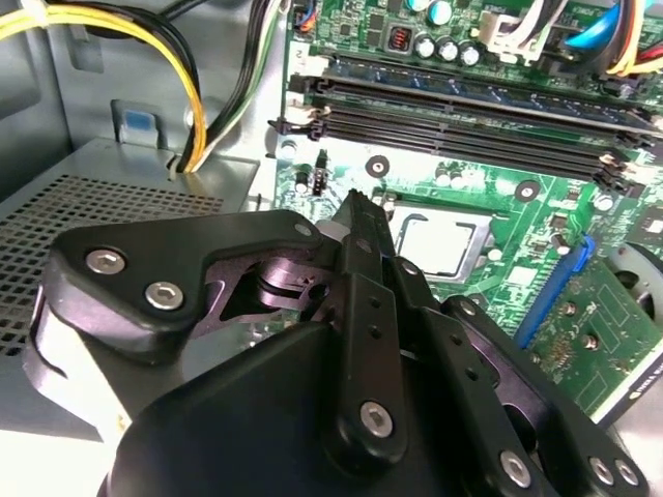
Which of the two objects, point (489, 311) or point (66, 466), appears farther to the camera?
point (489, 311)

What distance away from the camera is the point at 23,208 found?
151 mm

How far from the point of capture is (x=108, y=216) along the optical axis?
15.6 centimetres

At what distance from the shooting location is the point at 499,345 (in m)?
0.109

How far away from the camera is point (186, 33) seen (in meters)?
0.179

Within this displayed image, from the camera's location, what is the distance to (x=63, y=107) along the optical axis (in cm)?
20.1

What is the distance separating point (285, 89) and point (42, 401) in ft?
0.467

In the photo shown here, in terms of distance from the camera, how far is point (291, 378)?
73mm

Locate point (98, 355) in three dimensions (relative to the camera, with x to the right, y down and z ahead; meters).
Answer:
(-0.037, 0.018, 0.065)

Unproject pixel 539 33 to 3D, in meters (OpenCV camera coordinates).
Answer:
(0.072, -0.073, 0.140)

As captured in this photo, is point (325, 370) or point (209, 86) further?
point (209, 86)

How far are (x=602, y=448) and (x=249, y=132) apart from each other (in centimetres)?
18.1

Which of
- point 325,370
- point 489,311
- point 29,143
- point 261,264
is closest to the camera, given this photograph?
point 325,370

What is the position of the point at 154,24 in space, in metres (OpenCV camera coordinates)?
(-0.055, -0.069, 0.127)

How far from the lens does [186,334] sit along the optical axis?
0.070 m

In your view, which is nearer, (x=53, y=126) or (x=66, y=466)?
(x=66, y=466)

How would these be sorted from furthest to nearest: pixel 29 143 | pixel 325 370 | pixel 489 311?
pixel 489 311, pixel 29 143, pixel 325 370

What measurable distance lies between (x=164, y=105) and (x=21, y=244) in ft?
0.309

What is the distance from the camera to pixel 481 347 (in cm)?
10.9

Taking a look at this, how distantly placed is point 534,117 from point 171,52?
0.482ft

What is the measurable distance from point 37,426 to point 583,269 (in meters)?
0.228

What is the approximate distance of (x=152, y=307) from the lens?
67mm

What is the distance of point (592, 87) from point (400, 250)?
0.112 metres
